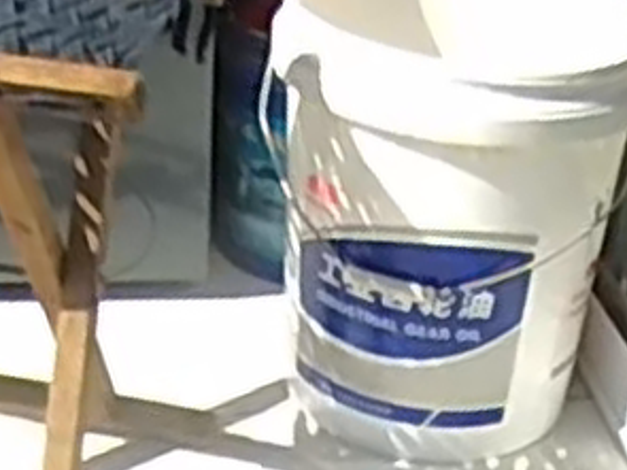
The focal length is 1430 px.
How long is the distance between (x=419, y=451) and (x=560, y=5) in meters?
0.416

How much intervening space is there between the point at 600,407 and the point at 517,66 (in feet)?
1.061

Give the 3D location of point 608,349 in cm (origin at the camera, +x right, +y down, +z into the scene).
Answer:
(27.5, 10.6, 130.8)

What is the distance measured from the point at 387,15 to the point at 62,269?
0.418 m

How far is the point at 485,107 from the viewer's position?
1.068m

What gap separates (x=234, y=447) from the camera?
4.038 ft

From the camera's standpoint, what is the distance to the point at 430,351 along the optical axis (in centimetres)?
117.9

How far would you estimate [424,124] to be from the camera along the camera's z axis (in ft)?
3.577

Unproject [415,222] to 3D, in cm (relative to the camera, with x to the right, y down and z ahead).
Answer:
(8.1, -1.0, 112.7)

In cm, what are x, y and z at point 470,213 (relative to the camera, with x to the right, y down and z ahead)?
(12.3, -1.7, 111.6)

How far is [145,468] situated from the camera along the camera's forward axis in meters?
1.184

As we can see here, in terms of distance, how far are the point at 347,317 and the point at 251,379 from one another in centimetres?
14.4

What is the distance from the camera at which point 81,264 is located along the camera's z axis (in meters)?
1.049

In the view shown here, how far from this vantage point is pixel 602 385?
1.310 metres

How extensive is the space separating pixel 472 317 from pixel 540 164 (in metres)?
0.146

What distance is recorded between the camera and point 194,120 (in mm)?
1511

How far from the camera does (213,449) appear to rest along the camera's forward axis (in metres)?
1.222
